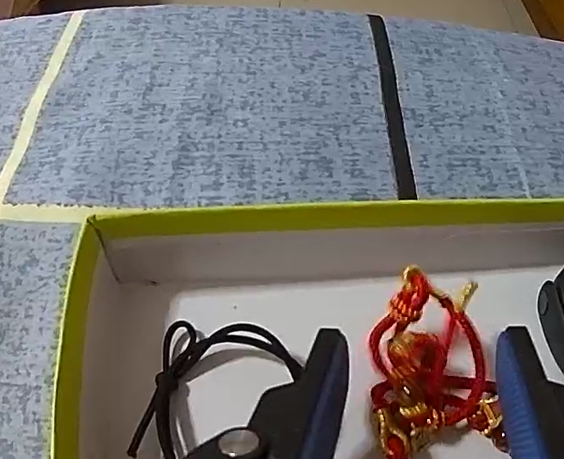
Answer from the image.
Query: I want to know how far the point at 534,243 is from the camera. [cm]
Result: The point at 534,243 sits about 15.7 cm away.
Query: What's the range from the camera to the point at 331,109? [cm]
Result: 20.9 cm from the camera.
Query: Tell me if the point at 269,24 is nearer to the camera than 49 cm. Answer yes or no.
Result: Yes
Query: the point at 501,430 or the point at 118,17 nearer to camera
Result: It's the point at 501,430.
